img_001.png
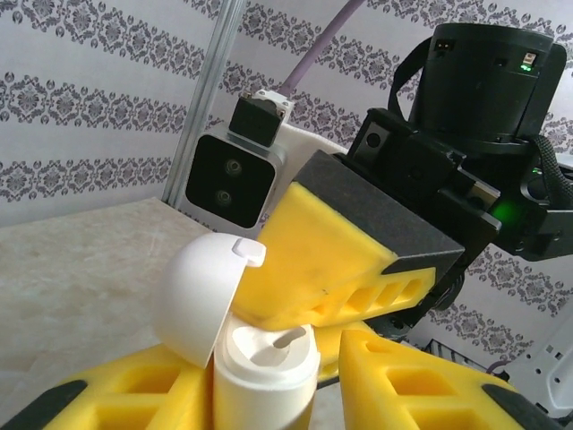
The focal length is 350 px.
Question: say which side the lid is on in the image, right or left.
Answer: left

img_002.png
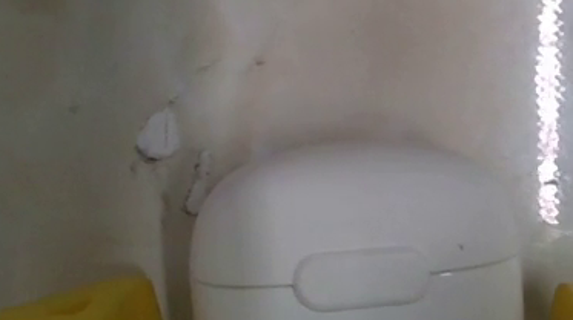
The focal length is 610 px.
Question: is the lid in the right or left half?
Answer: right

